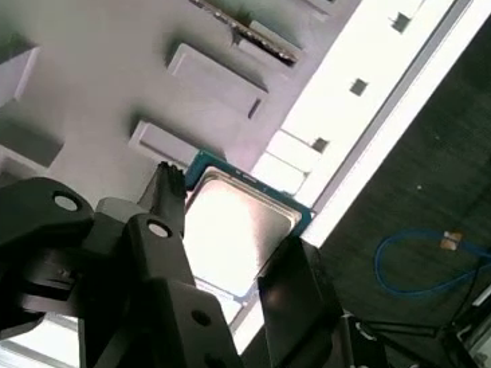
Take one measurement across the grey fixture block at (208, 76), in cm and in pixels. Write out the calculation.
True size ~ 5.5 cm
Endpoints: (173, 56), (258, 106)
Size in the image = sqrt((258 - 173)**2 + (106 - 56)**2) = 99 px
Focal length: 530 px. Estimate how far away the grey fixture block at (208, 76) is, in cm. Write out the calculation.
Depth = focal length * true size / size in the image = 530 * 5.5 / 99 = 29.4 cm
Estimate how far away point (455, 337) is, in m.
1.28
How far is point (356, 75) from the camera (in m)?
0.31
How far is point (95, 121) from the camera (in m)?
0.32
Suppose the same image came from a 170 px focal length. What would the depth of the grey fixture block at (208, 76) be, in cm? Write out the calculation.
Depth = focal length * true size / size in the image = 170 * 5.5 / 99 = 9.4 cm
